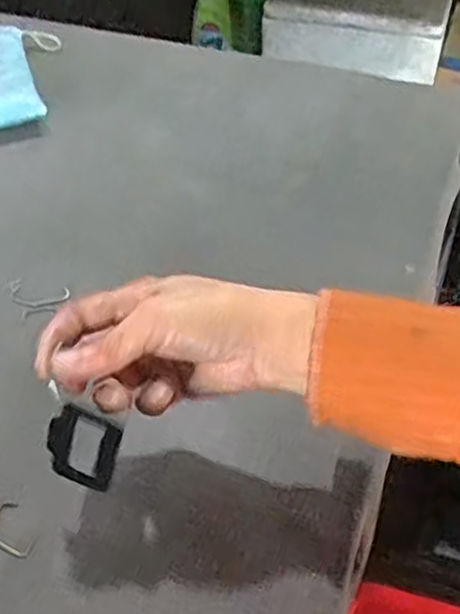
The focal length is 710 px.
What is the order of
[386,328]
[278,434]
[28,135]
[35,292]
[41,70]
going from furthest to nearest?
[41,70] → [28,135] → [35,292] → [278,434] → [386,328]

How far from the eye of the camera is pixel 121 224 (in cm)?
55.6

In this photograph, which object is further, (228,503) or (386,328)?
(228,503)

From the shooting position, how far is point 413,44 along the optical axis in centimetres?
154.1

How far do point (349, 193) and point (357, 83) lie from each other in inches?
6.64

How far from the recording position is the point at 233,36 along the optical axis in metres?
1.761

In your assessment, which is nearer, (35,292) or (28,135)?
(35,292)

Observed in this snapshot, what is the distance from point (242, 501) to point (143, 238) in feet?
0.771

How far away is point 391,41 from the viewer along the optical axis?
157.0cm

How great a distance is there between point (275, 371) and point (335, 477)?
0.096 meters

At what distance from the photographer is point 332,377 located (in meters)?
0.340

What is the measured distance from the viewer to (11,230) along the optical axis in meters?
0.560

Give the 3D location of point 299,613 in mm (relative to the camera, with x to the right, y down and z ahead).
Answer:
(36, 159, 352)

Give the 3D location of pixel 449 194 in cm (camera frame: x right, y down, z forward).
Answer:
(18.3, -9.2, 60.1)

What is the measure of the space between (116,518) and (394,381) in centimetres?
17.4

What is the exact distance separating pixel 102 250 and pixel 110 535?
0.233 metres

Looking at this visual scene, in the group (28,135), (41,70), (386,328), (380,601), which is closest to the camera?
(386,328)

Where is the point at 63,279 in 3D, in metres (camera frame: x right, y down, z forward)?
(-0.121, -0.019, 0.529)

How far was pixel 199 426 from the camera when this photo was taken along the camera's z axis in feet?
1.417

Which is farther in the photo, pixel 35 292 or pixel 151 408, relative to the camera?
pixel 35 292

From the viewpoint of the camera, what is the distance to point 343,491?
402 mm

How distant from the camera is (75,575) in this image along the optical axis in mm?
367

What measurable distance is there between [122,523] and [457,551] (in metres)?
0.390
